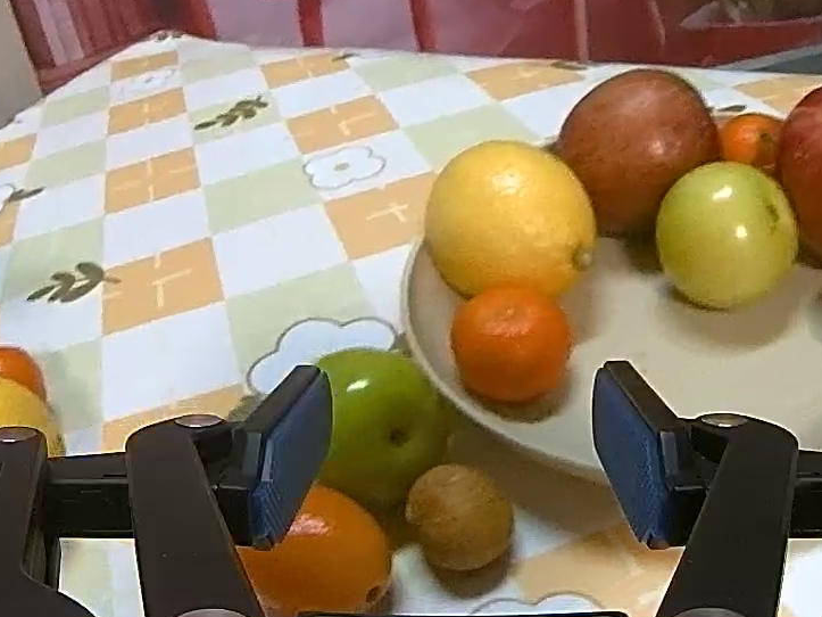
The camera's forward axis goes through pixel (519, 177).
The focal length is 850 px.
Operator: Where in 3D space is the green apple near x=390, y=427, relative to the camera? Use the camera axes x right, y down, z forward and give the answer in cm.
Robot: (-2.0, 6.4, 21.7)
